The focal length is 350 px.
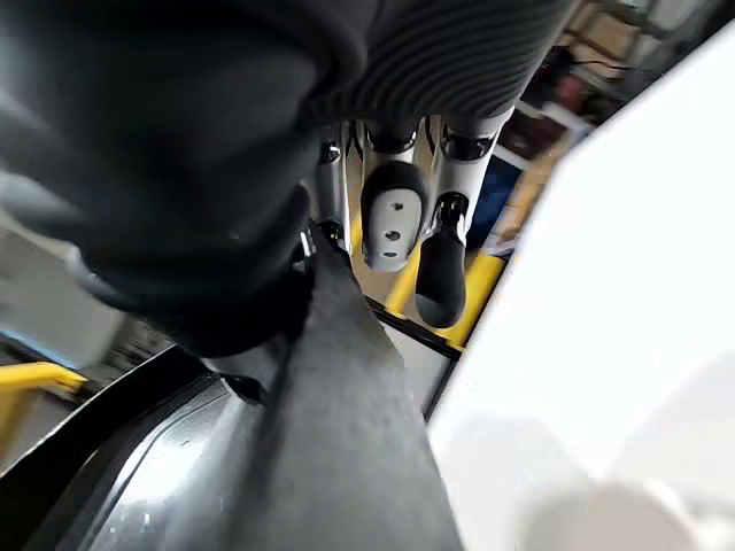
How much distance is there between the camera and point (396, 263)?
12.8 cm

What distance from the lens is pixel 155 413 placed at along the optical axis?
4.25 inches

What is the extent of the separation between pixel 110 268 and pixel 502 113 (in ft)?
0.300

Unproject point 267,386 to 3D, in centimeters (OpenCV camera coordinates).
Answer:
(-1.8, 1.9, 6.8)

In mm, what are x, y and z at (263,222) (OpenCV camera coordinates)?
(-17, -12, 63)

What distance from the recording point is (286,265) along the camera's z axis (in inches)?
2.82

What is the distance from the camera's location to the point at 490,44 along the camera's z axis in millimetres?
64

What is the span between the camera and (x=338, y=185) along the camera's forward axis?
0.396 feet

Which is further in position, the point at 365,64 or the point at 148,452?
the point at 148,452

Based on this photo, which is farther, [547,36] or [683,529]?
[683,529]

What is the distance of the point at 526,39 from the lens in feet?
0.213

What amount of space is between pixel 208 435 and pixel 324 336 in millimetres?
42

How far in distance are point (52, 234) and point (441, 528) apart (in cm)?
7.8

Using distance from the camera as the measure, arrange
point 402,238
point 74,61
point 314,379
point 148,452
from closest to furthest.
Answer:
1. point 74,61
2. point 314,379
3. point 148,452
4. point 402,238

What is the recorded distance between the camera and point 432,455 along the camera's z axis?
0.230 feet

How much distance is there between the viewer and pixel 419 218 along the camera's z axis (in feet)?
0.381

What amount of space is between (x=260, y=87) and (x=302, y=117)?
12 millimetres

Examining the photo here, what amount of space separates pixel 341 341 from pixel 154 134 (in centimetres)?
4.6

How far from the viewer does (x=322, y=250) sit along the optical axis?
0.288ft

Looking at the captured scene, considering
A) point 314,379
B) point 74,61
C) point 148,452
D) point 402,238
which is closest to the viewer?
point 74,61

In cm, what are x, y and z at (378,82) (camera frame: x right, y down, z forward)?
(0.4, -4.0, 6.6)
